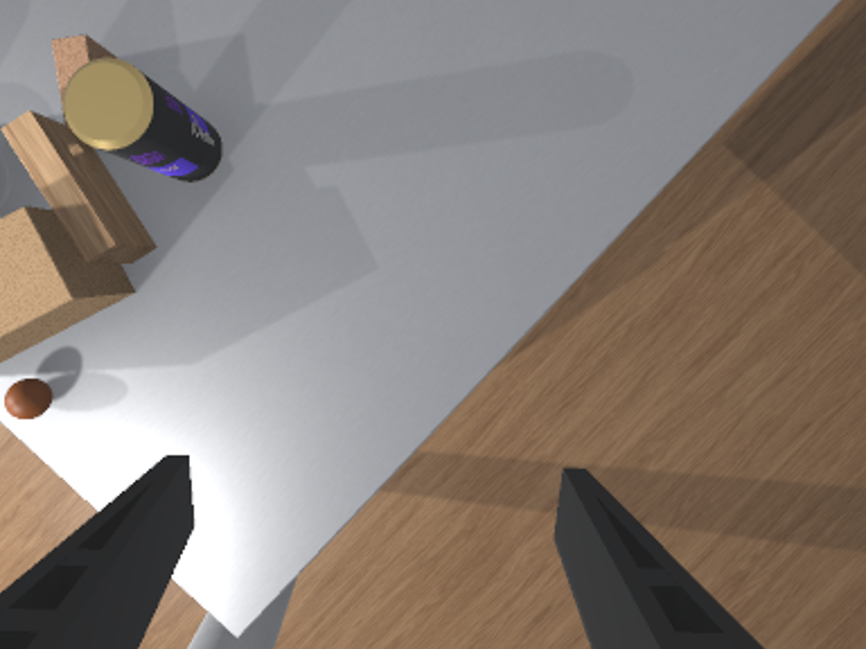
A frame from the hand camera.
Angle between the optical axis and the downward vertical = 7°
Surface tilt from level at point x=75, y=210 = 1°
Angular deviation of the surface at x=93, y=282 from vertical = 0°
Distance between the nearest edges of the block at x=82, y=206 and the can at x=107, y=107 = 4 centimeters
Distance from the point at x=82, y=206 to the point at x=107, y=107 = 10 centimeters
